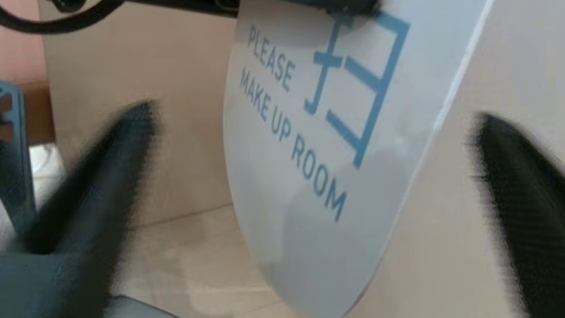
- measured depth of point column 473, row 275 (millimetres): 541
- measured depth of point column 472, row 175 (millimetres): 508
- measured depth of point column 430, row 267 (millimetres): 617
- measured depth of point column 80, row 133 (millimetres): 803
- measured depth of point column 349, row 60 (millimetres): 100
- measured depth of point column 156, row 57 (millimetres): 756
